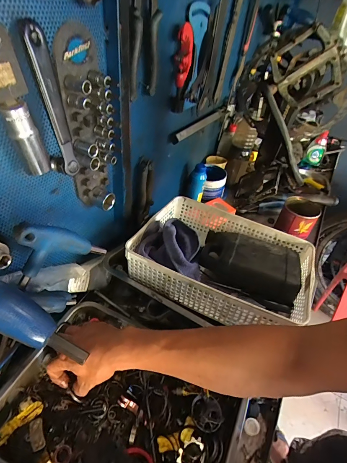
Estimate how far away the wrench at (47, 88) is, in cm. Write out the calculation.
Edge pixels: (28, 19), (76, 173)
True span across the view: about 18.9 cm
Span in pixels = sqrt((76 - 28)^2 + (173 - 19)^2) = 161 px
Focal length: about 270 px
Depth = focal length * true span / span in pixels = 270 * 18.9 / 161 = 31.7 cm
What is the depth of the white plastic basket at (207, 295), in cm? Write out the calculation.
Edge pixels: (128, 240), (312, 305)
True span across the view: about 39.9 cm
Span in pixels = sqrt((312 - 128)^2 + (305 - 240)^2) = 195 px
Depth = focal length * true span / span in pixels = 270 * 39.9 / 195 = 55.2 cm
